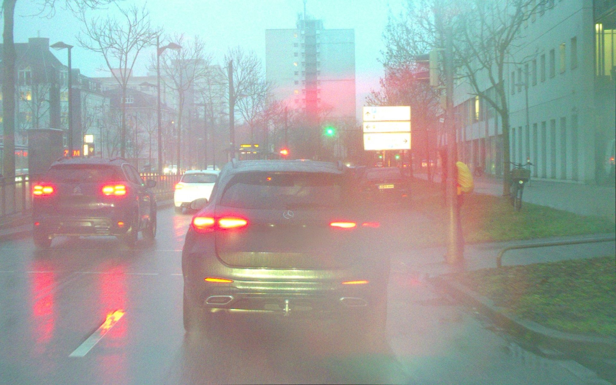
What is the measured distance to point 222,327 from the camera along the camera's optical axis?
29.2 ft

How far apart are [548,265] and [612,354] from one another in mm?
5832

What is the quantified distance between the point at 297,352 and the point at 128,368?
137 centimetres

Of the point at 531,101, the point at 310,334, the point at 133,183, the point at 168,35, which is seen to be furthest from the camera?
the point at 531,101

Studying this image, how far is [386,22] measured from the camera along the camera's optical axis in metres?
63.3

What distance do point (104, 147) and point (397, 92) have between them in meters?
45.6

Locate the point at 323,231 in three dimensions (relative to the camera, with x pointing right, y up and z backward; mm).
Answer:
(143, -348, -9020)

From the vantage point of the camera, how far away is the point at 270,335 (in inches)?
351

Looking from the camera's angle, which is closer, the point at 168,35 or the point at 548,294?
the point at 548,294

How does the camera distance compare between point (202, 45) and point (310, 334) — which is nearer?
point (310, 334)

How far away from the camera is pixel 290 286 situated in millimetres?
8976

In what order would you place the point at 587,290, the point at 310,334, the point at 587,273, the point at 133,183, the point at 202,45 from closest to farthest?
the point at 310,334 → the point at 587,290 → the point at 587,273 → the point at 133,183 → the point at 202,45

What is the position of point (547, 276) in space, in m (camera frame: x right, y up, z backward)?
(2.95, -1.06, -13.43)

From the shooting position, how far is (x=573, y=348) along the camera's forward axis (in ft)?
30.1

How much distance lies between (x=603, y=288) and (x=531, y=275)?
1.81 metres

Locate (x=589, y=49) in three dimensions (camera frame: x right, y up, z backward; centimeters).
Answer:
(1242, 605, -4810)

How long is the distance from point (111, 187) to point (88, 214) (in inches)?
23.6

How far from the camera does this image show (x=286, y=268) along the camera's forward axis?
29.5 ft

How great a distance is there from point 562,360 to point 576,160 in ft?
149

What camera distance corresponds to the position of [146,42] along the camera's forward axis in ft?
132

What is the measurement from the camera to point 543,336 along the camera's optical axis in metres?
9.70

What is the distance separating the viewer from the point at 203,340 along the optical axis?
894cm

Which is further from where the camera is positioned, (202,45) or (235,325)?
(202,45)
